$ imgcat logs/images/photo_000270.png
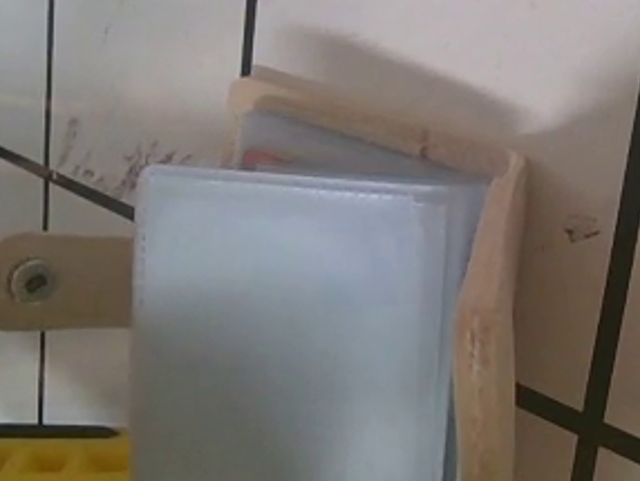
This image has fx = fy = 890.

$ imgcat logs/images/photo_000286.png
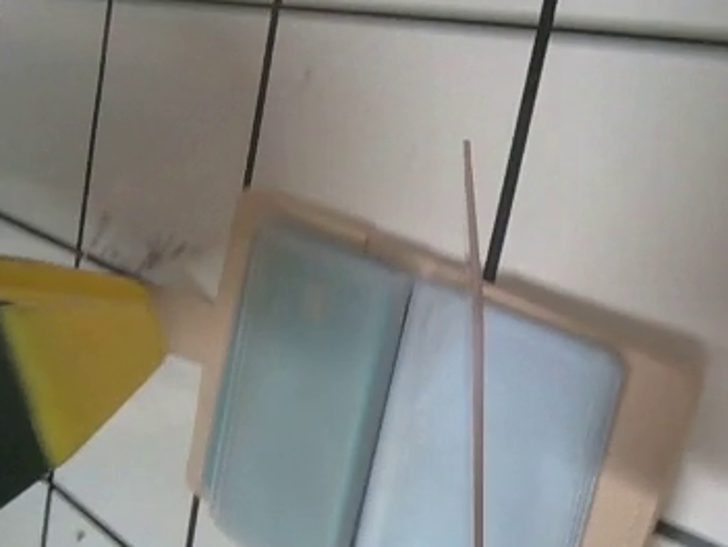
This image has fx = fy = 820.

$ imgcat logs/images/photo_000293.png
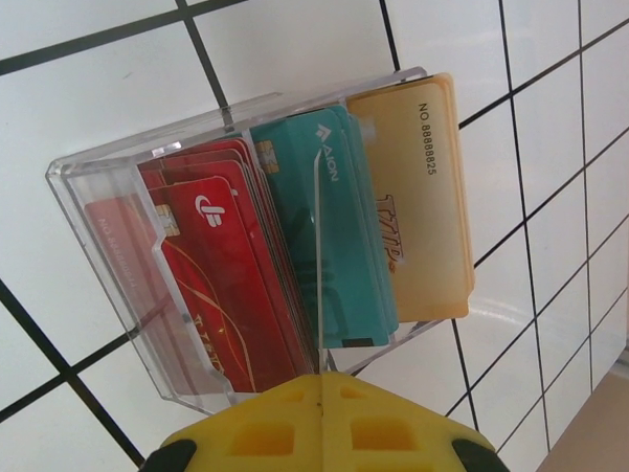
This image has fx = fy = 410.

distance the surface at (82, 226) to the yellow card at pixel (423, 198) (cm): 12.2
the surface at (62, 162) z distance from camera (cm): 13.8
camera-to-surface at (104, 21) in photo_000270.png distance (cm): 24.5
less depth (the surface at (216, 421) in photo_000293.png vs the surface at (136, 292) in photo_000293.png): surface at (216, 421) in photo_000293.png
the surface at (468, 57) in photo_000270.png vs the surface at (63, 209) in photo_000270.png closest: surface at (468, 57) in photo_000270.png
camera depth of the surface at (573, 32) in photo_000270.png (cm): 12.8
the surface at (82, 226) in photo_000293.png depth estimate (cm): 14.5
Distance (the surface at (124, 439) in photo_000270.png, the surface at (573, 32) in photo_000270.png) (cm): 12.1
